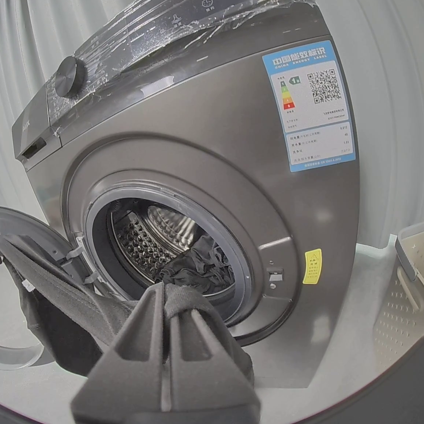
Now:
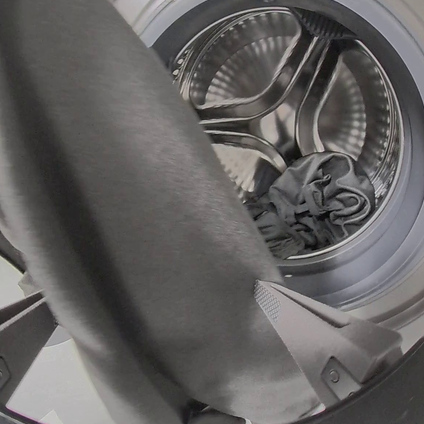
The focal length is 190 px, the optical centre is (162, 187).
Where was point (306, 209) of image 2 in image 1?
[214, 263]
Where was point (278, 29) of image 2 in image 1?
hidden
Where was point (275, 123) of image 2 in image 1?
hidden
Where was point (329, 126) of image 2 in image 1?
hidden
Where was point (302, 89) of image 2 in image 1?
hidden
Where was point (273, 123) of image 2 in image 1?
hidden
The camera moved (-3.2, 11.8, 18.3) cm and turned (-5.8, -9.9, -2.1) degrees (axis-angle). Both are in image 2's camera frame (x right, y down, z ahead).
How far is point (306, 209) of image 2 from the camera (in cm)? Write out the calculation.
In image 1: (214, 263)
Lens distortion: too large to triangulate
Estimated depth ≈ 26.9 cm
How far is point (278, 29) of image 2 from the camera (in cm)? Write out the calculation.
In image 1: hidden, so can't triangulate
Estimated depth ≈ 27.2 cm
